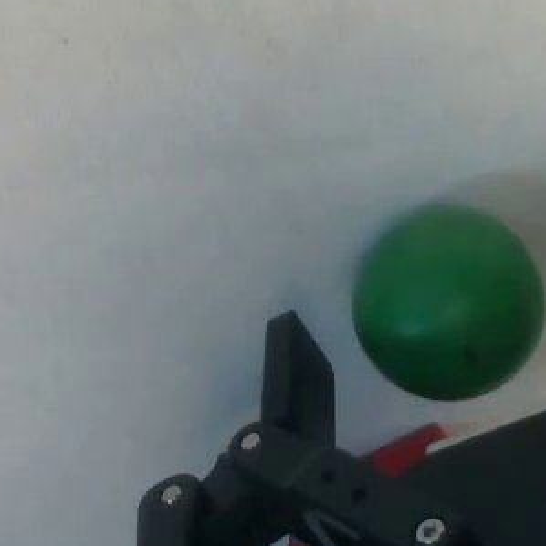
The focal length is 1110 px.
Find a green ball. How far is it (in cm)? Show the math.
Pixel: (450, 298)
Edge pixels: (382, 236), (516, 371)
Size in pixels = √((516 − 382)² + (371 − 236)²) = 190 px
Actual size ≈ 4.2 cm
Distance from the camera = focal length × actual size ÷ size in pixels = 1110 × 4.2 ÷ 190 = 24.5 cm
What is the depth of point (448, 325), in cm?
23.3
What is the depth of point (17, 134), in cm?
25.3
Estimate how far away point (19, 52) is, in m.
0.240
